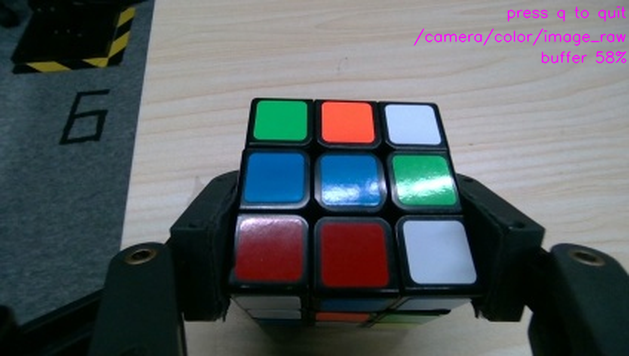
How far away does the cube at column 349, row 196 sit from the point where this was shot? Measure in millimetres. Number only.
73
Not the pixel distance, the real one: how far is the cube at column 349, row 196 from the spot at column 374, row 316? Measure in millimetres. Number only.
34
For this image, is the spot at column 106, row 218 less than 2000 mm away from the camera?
yes
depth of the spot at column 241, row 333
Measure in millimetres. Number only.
115
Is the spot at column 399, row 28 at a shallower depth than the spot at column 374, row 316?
no
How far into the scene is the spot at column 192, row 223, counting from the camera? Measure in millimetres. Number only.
66
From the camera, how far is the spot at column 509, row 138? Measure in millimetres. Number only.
163
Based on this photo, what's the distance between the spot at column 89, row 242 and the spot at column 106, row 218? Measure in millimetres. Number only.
65
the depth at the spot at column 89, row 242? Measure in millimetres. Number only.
780
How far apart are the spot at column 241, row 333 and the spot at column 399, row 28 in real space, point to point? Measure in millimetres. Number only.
198
